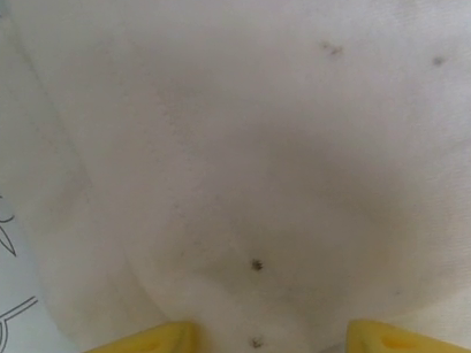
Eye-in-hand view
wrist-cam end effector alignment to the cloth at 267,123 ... 1 millimeter left, 41 millimeters up
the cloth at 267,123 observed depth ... 93 millimeters
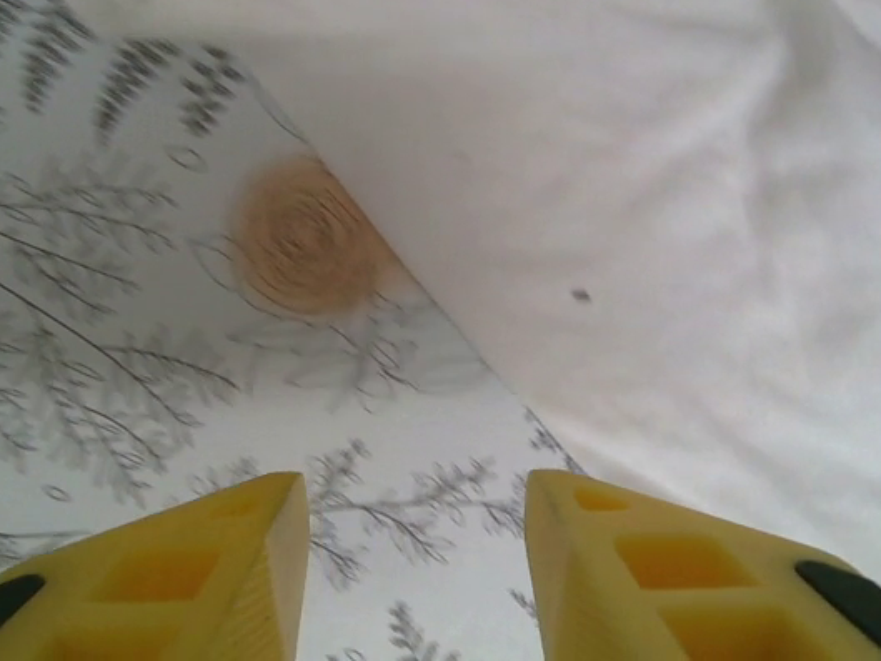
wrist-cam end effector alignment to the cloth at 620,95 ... 55 millimeters right, 37 millimeters up
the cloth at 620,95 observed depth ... 172 millimeters
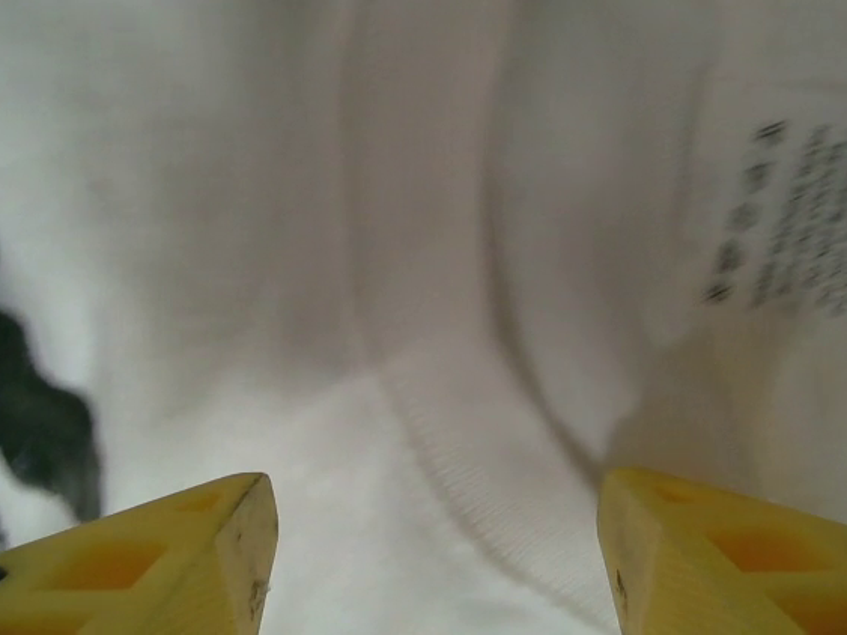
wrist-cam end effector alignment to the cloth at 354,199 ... 14 millimeters left, 41 millimeters up
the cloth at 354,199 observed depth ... 98 millimeters
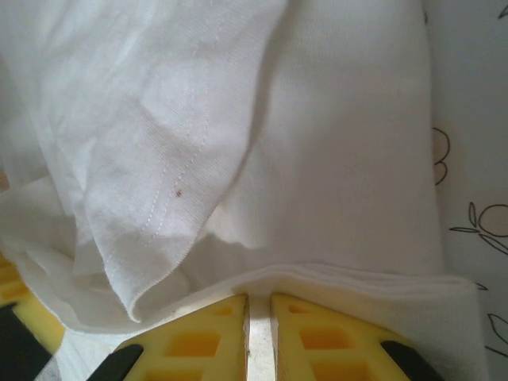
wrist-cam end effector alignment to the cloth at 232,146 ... 7 millimeters left, 48 millimeters up
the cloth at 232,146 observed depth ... 80 millimeters
